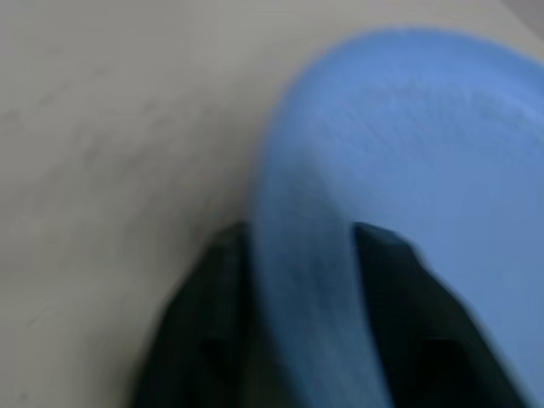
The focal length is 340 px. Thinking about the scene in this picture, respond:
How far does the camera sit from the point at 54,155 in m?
0.104

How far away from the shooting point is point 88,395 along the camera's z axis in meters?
0.077

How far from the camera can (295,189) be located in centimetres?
11.4

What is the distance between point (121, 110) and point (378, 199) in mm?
99

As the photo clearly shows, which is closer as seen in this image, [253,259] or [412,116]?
[253,259]

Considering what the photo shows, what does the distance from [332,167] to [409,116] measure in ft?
0.165

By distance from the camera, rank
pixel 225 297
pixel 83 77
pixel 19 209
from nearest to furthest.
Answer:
pixel 225 297 < pixel 19 209 < pixel 83 77

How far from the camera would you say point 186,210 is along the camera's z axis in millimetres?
108

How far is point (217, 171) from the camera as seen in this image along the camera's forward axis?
0.383 feet

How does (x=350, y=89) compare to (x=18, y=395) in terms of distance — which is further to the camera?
(x=350, y=89)

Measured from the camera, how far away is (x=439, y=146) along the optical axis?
5.72 inches

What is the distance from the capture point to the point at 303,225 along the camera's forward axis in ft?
0.351

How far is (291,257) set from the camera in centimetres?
10.0

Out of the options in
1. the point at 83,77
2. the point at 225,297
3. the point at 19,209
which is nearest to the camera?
the point at 225,297

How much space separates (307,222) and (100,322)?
0.212ft

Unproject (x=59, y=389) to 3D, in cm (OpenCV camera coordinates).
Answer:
(-4.9, 4.2, 7.6)

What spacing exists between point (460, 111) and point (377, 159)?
0.188 ft

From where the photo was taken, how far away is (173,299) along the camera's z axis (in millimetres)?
76

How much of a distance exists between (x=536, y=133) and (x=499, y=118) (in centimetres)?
2.3

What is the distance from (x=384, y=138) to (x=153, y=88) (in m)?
0.094

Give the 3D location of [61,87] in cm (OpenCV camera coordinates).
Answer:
(-7.4, -4.1, 11.6)

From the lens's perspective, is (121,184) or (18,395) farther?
(121,184)

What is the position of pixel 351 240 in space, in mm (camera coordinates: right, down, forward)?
(25, 11, 106)
